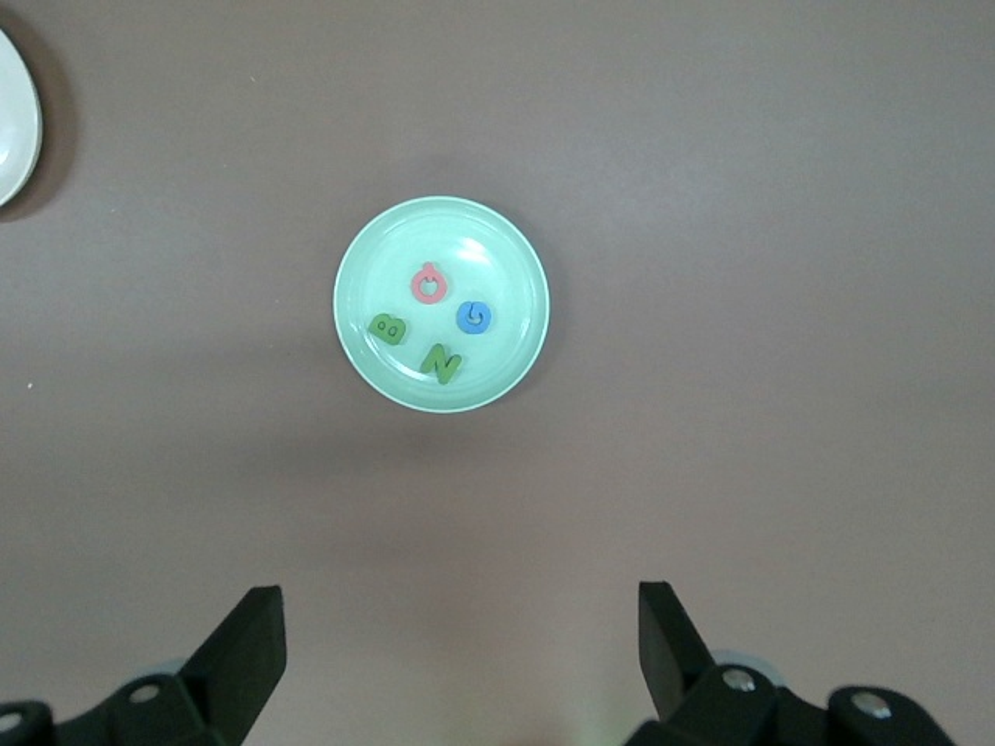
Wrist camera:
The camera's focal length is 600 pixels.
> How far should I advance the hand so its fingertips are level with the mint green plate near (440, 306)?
I'd say 17 inches.
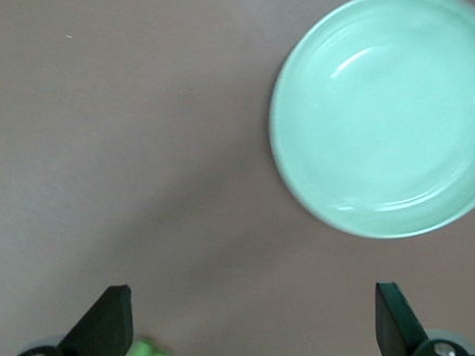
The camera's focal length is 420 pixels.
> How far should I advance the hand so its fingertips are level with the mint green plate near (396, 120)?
I'd say 7 inches.
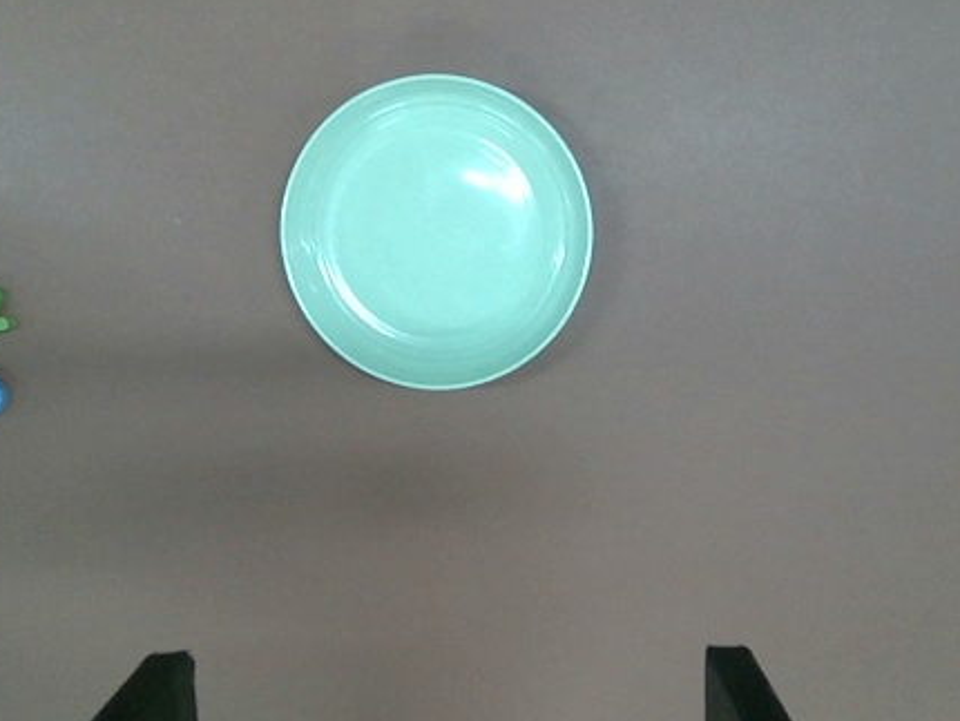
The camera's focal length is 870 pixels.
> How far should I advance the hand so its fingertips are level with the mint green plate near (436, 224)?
I'd say 16 inches.
